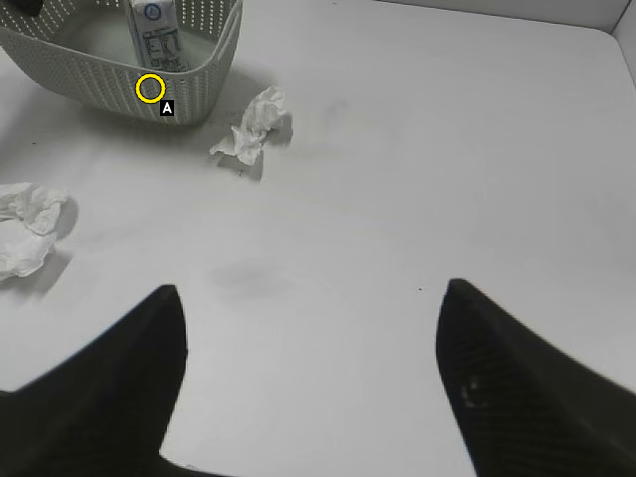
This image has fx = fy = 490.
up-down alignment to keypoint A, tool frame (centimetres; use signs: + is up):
0.4
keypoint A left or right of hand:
left
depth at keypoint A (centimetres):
41.0
